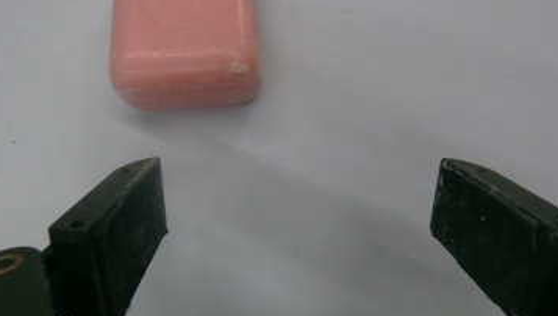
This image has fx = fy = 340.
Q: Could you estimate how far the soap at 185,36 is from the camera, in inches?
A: 4.5 in.
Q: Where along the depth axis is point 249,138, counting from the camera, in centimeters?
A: 13.4 cm.
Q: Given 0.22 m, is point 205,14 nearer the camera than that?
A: Yes.
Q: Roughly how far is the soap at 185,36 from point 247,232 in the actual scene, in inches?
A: 2.8 in.
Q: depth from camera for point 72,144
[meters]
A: 0.133 m.
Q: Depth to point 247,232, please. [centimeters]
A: 12.3 cm.
